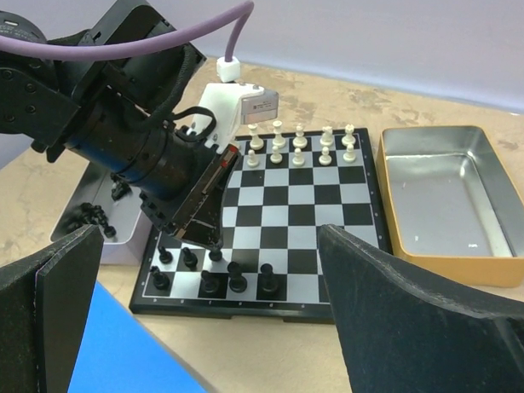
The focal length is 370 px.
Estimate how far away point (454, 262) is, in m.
0.34
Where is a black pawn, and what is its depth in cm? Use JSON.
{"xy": [164, 256], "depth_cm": 43.5}
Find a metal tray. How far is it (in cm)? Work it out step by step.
Position in the image: (463, 233)
Endpoints: (388, 220), (518, 194)
Size in pixels = √((518 − 388)² + (220 − 194)²) = 133 px
True size ≈ 13.0 cm
Distance = focal length × true size ÷ size in pixels = 370 × 13.0 ÷ 133 = 36.2 cm
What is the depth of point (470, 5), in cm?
47.6
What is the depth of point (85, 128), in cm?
25.4
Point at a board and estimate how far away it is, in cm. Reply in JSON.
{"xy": [285, 199], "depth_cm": 46.4}
